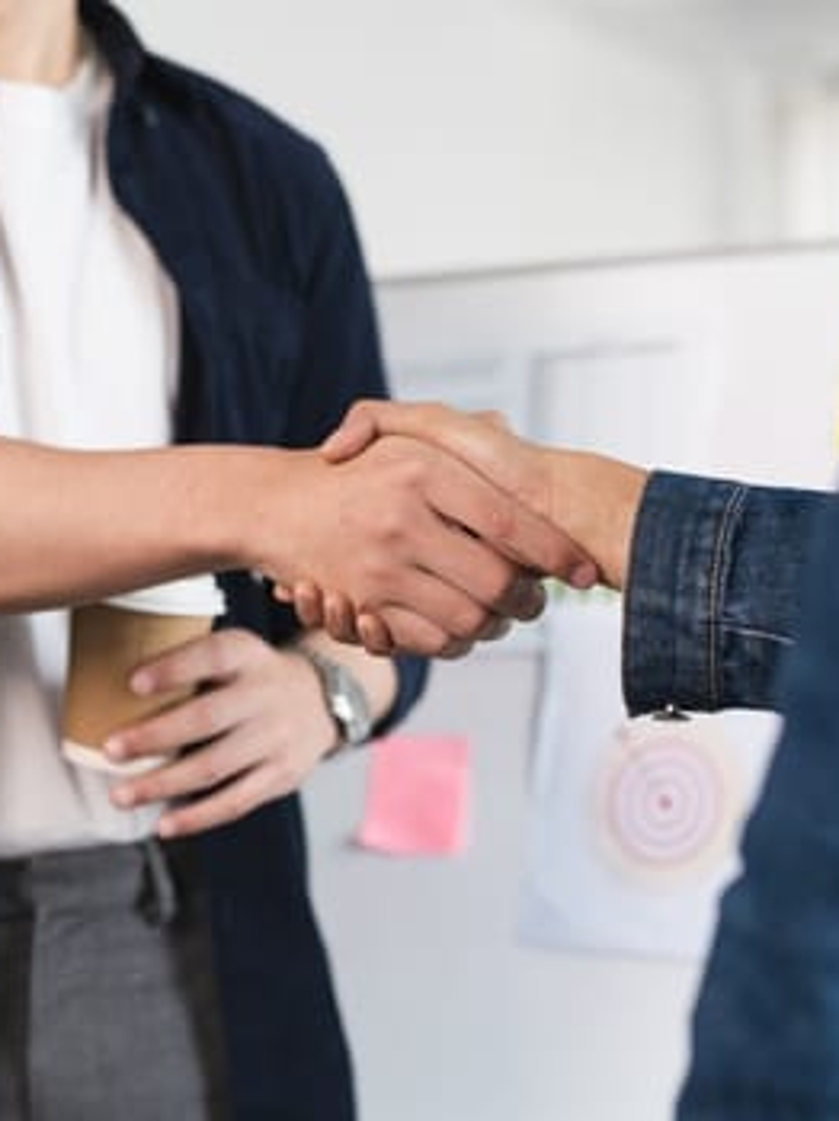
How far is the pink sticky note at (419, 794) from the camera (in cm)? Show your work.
Endpoints: (411, 734), (411, 856)
True span: about 12.1 cm
Span in pixels = 856 - 734 = 122 px
Focal length: about 2160 px
Depth = focal length * true span / span in pixels = 2160 * 12.1 / 122 = 214.2 cm
